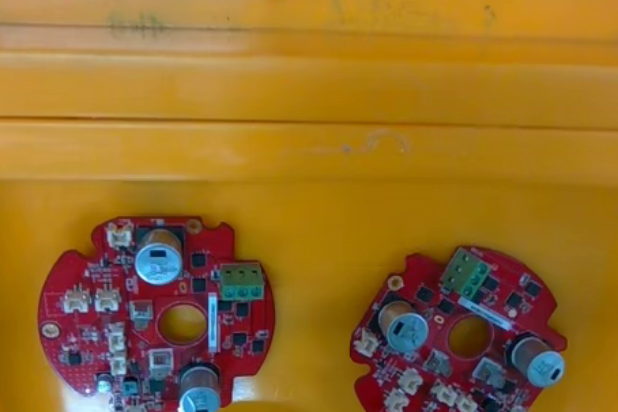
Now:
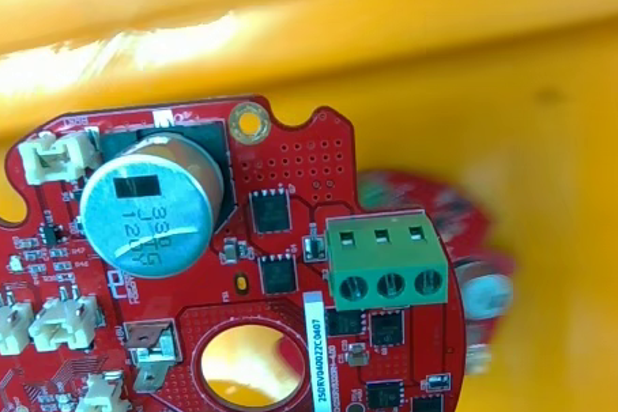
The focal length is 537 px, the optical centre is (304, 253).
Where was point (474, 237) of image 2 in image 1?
[539, 316]
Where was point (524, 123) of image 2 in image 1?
[600, 231]
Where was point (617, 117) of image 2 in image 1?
out of view
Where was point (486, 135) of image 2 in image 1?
[568, 235]
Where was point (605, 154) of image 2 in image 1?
out of view
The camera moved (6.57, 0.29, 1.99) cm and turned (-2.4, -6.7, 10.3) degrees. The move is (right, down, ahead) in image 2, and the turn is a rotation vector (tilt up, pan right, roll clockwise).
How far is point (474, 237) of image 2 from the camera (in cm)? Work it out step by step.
Match in image 1: (539, 316)
Lens distortion: small
Corrected for the turn = (539, 316) rotated by (2.4, 6.7, -10.3) degrees = (623, 245)
Parallax in x = 623 - 474 = 149 px
Pixels from centre = 623 - 304 = 319 px
Depth = (focal length * move right - pixels from centre * move ahead) / parallax = (537 * 6.57 - 319 * 1.99) / 149 = (3528.09 - 634.81) / 149 = 2893.28 / 149 = 19.4 cm
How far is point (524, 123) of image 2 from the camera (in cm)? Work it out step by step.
Match in image 1: (600, 231)
Lens distortion: small
Corrected for the turn = (600, 231) rotated by (2.4, 6.7, -10.3) degrees = (678, 143)
Parallax in x = 678 - 524 = 154 px
Pixels from centre = 678 - 304 = 374 px
Depth = (focal length * move right - pixels from centre * move ahead) / parallax = (537 * 6.57 - 374 * 1.99) / 154 = (3528.09 - 744.26) / 154 = 2783.83 / 154 = 18.1 cm
